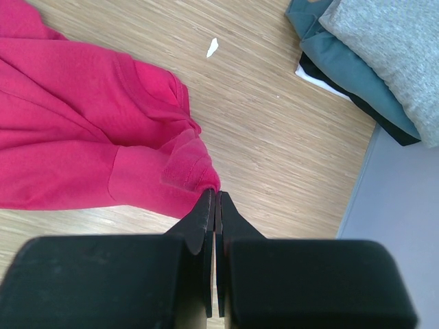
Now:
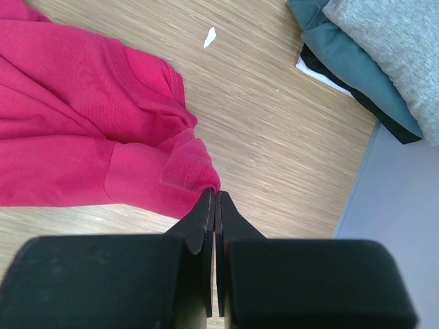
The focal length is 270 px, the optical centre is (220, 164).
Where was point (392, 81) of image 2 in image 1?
[388, 86]
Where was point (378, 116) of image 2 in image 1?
[376, 119]
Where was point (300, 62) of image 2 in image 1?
[299, 68]
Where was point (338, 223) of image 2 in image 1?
[341, 224]
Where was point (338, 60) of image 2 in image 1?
[335, 67]
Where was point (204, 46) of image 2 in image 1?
[207, 56]
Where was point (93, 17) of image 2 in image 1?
[103, 32]
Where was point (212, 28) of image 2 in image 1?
[215, 39]
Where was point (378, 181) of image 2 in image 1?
[380, 183]
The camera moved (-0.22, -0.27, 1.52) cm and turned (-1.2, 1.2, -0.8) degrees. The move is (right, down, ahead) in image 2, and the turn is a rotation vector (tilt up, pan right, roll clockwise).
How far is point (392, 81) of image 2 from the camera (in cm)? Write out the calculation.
In image 1: (388, 86)
Lens distortion: small
With the camera's turn undone = (388, 86) rotated by (1.2, -1.2, 0.8) degrees = (382, 83)
Shift in x = 382 − 392 = -10 px
Pixels from centre = 382 − 220 = 162 px
Depth = (focal length × move right − pixels from centre × move ahead) ÷ shift = (270 × (-0.22) − 162 × 1.52) ÷ (-10) = (-59.4 − 246.24) ÷ (-10) = -305.64 ÷ (-10) = 30.6 cm
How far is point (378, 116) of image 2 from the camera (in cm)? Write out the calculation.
In image 1: (376, 119)
Lens distortion: small
With the camera's turn undone = (376, 119) rotated by (1.2, -1.2, 0.8) degrees = (370, 116)
Shift in x = 370 − 378 = -8 px, too small to triangulate
Estimated depth ≈ 39.9 cm
